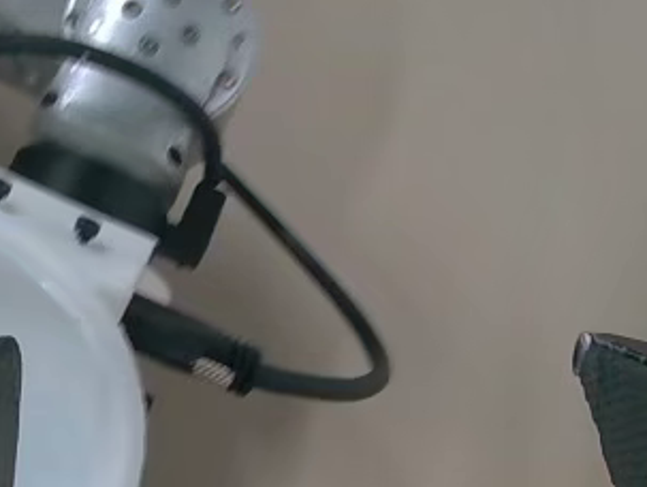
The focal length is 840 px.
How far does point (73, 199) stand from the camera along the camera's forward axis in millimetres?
221

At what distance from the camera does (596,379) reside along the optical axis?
0.10 m

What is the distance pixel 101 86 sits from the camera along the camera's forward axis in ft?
0.73

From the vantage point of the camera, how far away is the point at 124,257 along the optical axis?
0.577 feet

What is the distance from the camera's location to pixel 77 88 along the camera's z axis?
222 millimetres

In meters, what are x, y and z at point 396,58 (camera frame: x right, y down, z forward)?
(0.032, -0.085, 0.400)

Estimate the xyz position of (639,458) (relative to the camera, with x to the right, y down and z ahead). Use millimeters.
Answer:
(33, 23, 92)

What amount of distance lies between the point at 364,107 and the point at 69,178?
0.18 m

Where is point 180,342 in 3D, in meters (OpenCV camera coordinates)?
(-0.030, 0.021, 0.174)

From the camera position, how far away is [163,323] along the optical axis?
173 millimetres

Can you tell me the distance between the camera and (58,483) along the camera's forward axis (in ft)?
0.40

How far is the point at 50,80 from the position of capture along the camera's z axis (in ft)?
0.76

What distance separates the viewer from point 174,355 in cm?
17.4
